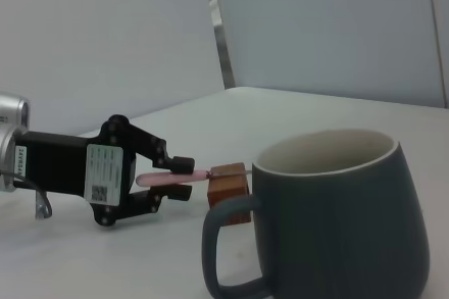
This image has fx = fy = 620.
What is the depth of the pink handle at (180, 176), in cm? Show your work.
Physical size ~ 6.1 cm
Edges: (136, 181), (209, 173)
Size in the image = sqrt((209 - 136)**2 + (181 - 173)**2) = 73 px
Depth = focal length * physical size / size in the image = 620 * 6.1 / 73 = 51.8 cm
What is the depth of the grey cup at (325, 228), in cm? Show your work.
Physical size ~ 11.7 cm
Edges: (203, 228), (425, 228)
Size in the image = 425 - 203 = 222 px
Depth = focal length * physical size / size in the image = 620 * 11.7 / 222 = 32.7 cm
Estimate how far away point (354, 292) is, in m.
0.312
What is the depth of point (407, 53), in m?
0.711
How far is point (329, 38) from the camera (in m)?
0.814
